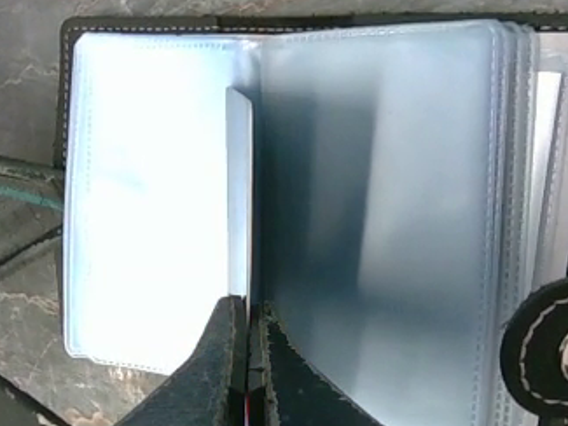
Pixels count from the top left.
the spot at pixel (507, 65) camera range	13.0 cm.
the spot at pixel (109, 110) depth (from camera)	19.3 cm.
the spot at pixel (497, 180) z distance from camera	13.3 cm.
